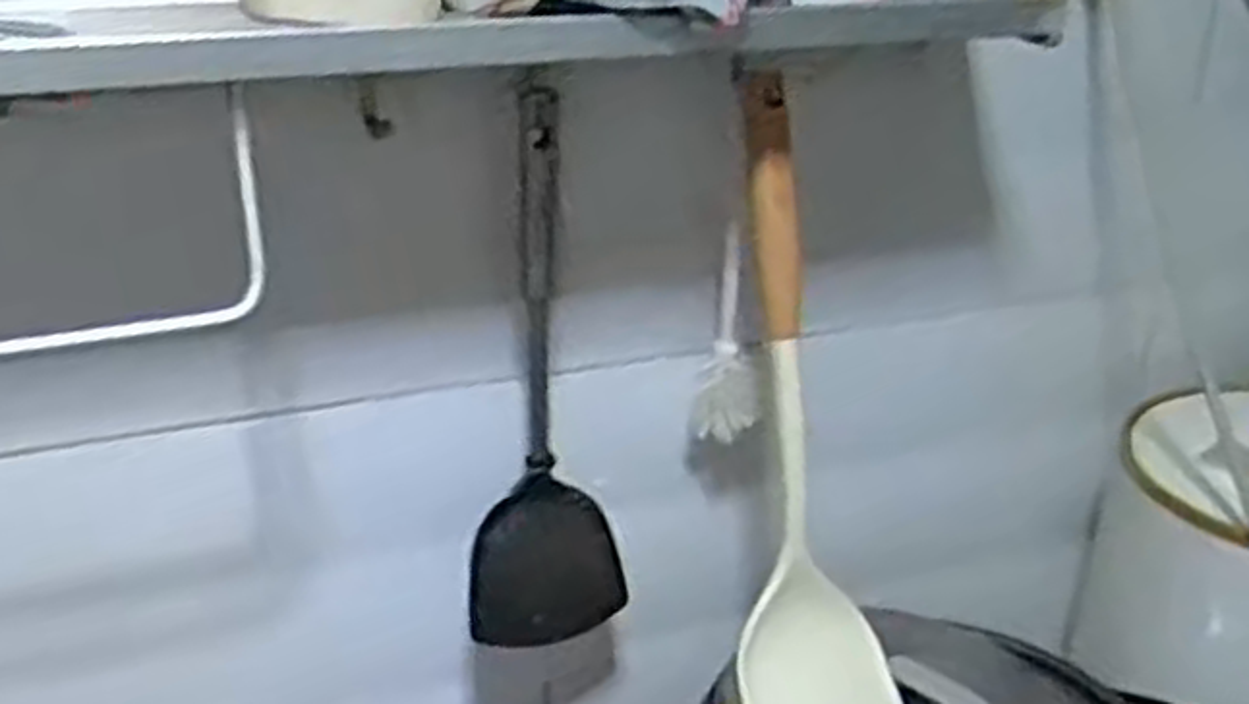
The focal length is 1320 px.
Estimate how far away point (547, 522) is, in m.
0.69
